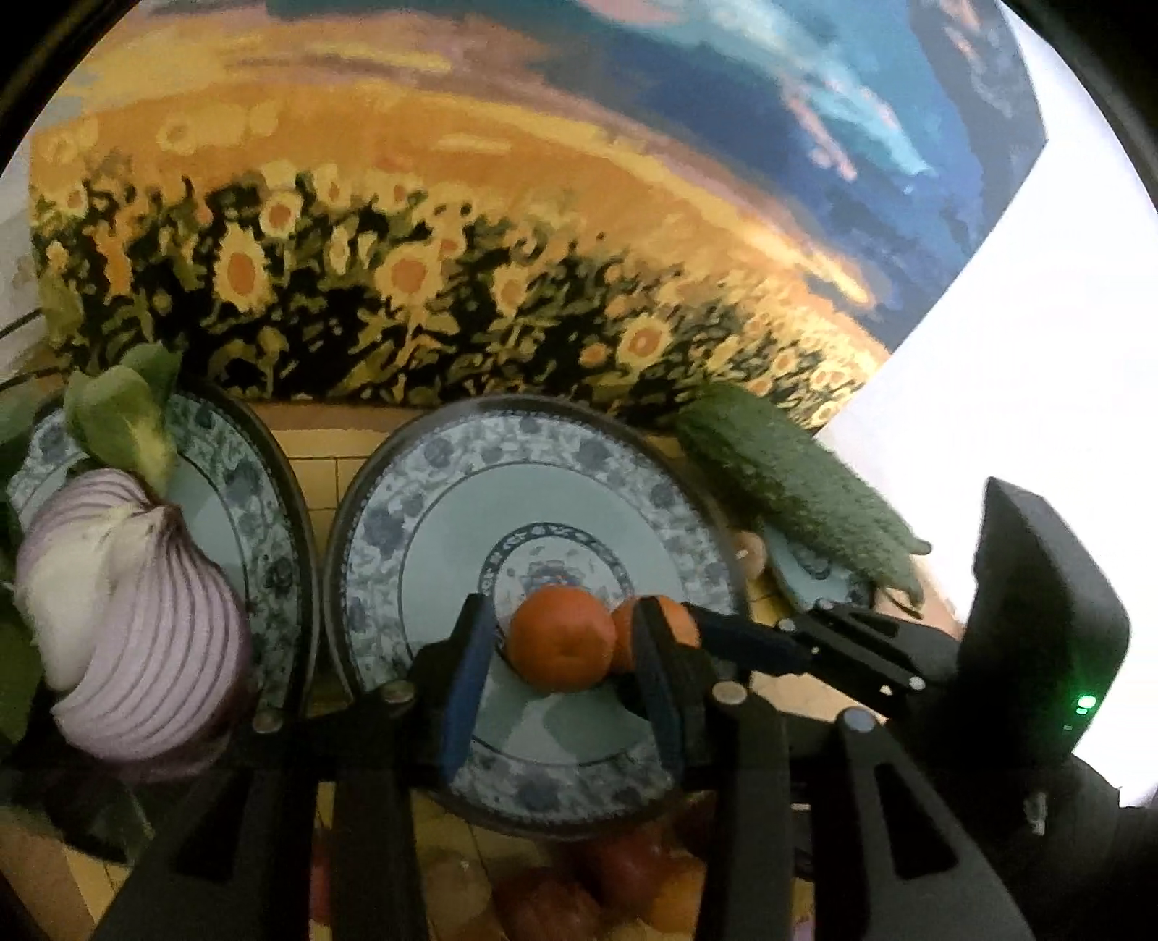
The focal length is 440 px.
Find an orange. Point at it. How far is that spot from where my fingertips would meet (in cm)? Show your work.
Where the fingertips would meet: at (559, 609), depth ≈ 13.1 cm
Orange: at (561, 638), depth ≈ 12.6 cm
Ahead = object depth - fingertip depth = 12.6 - 13.1 = -0.5 cm
Right of the fingertips ≈ 0.1 cm
Down from the fingertips ≈ 0.8 cm
Distance = √(ahead² + right² + down²) = √((-0.5)² + 0.1² + 0.8²) = 0.9 cm
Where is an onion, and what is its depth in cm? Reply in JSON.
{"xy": [199, 671], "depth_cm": 6.5}
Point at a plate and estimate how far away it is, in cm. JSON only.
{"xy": [504, 498], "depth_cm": 17.7}
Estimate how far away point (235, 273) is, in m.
0.107
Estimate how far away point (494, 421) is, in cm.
18.3
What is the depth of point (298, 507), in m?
0.123
